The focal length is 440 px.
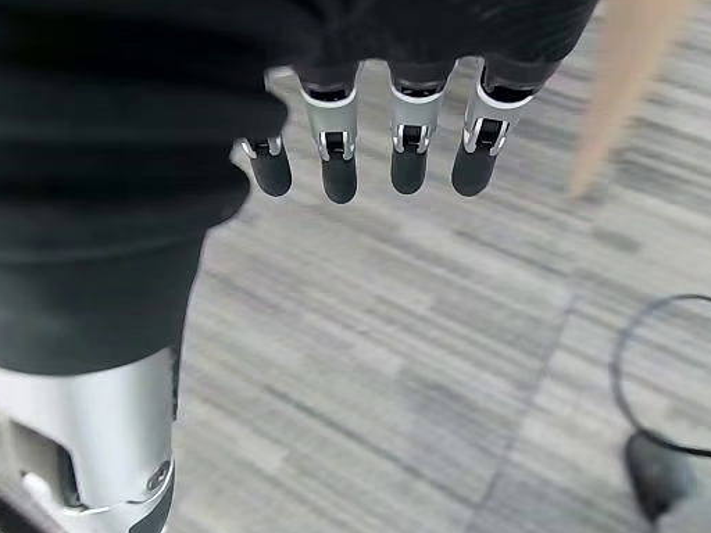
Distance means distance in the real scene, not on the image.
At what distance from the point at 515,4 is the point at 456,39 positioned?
1.0cm

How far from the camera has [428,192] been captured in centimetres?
68.7

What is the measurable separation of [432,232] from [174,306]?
0.613 metres

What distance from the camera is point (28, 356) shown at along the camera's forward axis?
0.059 m

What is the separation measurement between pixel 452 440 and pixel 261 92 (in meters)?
0.580

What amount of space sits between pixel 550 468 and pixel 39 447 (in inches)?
23.78

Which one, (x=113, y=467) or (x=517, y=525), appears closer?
(x=113, y=467)

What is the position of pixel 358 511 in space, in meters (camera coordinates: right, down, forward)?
(0.004, 0.315, 0.550)

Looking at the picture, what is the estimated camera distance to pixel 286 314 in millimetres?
646

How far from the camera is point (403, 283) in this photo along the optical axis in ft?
2.111

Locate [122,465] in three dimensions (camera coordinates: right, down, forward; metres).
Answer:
(-0.042, 0.036, 0.075)

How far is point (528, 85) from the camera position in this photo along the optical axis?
0.394 feet

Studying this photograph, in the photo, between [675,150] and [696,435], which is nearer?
[696,435]

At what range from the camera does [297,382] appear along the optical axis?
61.1 centimetres

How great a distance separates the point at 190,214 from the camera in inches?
2.38

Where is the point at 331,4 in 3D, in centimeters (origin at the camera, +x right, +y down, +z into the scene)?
(-0.4, -3.6, 6.3)

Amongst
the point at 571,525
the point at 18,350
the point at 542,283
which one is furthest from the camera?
the point at 542,283

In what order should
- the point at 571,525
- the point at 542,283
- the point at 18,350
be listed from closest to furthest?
the point at 18,350, the point at 571,525, the point at 542,283

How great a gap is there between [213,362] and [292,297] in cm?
15.3

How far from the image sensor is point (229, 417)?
1.982ft

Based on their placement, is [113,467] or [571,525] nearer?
[113,467]

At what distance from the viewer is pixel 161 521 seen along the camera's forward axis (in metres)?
0.091

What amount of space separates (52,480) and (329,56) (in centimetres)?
9.2
